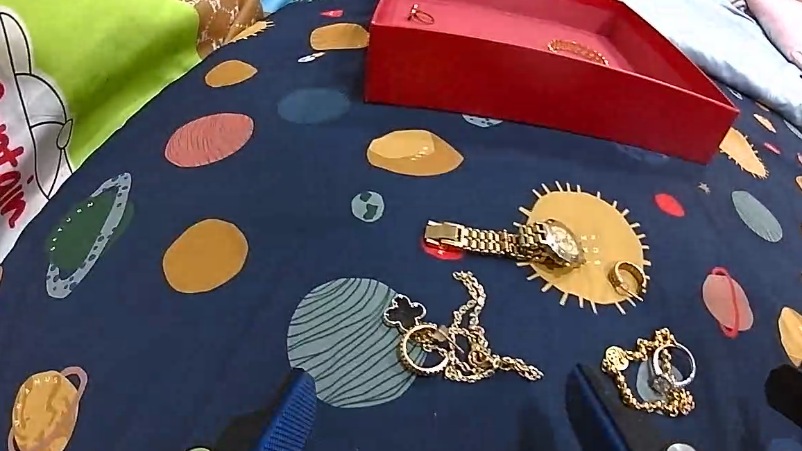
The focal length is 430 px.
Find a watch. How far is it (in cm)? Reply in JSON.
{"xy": [550, 242], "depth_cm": 16.9}
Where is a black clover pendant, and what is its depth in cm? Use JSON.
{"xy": [404, 314], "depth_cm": 14.7}
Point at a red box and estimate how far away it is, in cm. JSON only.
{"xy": [485, 57], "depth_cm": 20.7}
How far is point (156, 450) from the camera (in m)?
0.099
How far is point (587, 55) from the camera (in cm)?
34.3
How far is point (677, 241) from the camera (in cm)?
19.9
